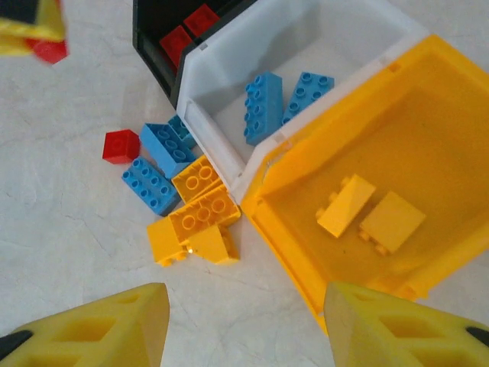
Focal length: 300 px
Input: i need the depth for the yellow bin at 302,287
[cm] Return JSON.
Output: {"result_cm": 22.1}
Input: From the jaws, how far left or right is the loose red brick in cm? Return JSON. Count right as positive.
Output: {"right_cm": -13.4}
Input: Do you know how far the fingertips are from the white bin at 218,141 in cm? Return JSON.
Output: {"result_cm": 18.7}
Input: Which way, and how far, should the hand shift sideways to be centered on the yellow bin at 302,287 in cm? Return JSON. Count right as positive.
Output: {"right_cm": 4.3}
